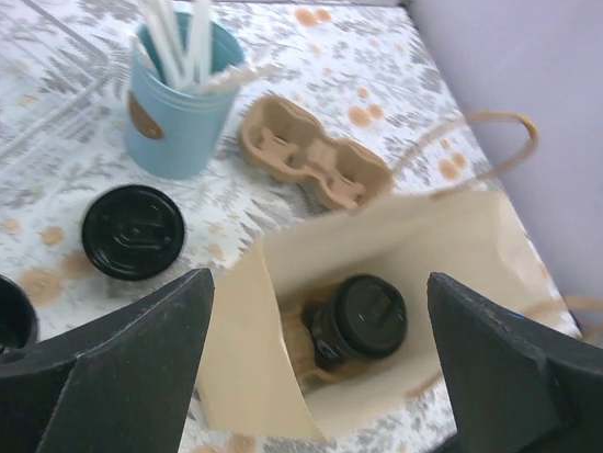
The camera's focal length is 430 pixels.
quick one: does the black lid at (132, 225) move right or left to get to the takeout coffee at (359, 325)? right
To be placed on the black lid, does the takeout coffee have to go down or up in the frame? up
Which side is the cup on compared to the takeout coffee in the image, right or left? left
Compared with the takeout coffee, is the cup down or up in the picture? up
Is it true that advancing the gripper 62 cm would make its fingertips overshoot the cup? True or false? true
